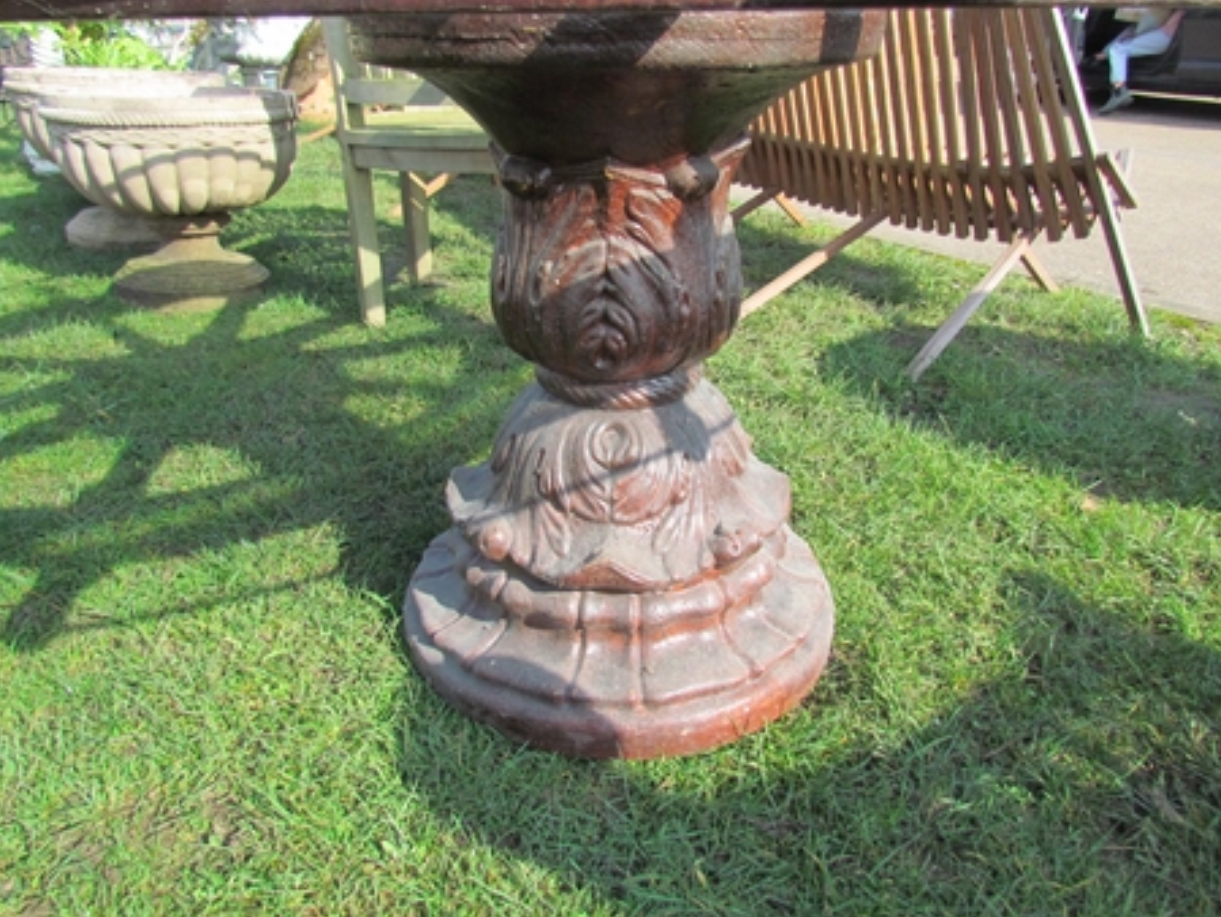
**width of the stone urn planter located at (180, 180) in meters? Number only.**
0.59

